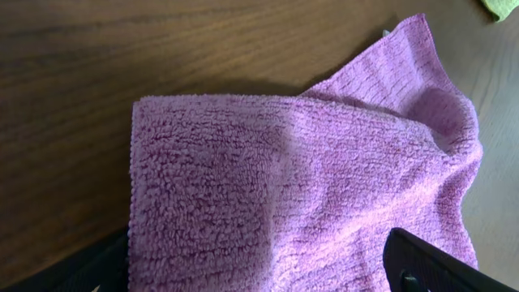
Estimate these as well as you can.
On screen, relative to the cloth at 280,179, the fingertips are lower.
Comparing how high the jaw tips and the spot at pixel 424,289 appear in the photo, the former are higher.
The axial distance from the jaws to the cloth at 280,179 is 3.5 cm.
